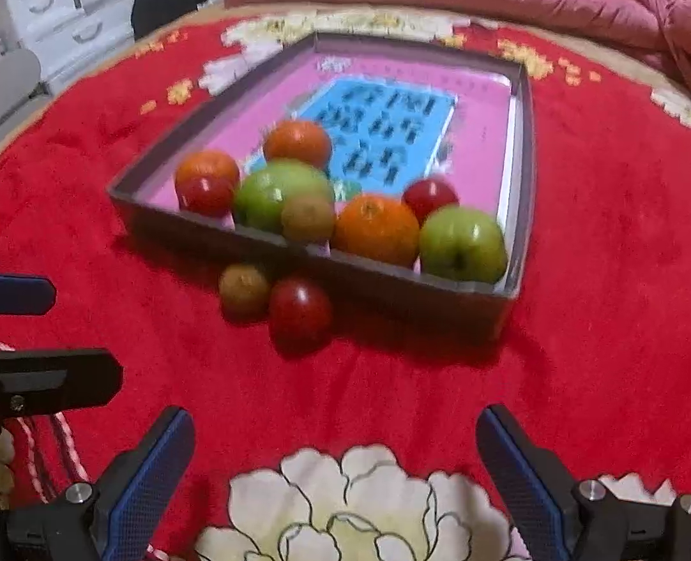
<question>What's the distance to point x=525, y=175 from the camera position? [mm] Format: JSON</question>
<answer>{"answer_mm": 210}</answer>
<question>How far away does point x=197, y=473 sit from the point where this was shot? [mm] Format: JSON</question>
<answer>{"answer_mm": 135}</answer>
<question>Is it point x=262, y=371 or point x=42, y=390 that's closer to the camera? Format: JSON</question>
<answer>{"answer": "point x=42, y=390"}</answer>
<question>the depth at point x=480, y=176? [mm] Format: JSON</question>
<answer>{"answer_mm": 239}</answer>
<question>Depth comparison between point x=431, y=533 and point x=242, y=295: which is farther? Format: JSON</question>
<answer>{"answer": "point x=242, y=295"}</answer>
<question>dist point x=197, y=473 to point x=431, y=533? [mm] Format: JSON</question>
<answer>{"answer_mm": 93}</answer>
